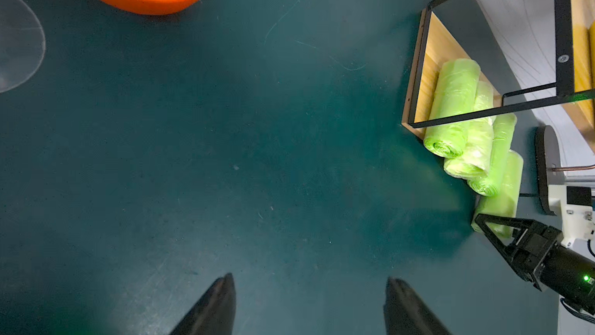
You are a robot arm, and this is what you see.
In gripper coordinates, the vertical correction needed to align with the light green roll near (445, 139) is 56 millimeters down.
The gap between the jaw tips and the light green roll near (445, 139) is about 306 millimeters.
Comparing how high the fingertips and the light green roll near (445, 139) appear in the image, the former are lower.
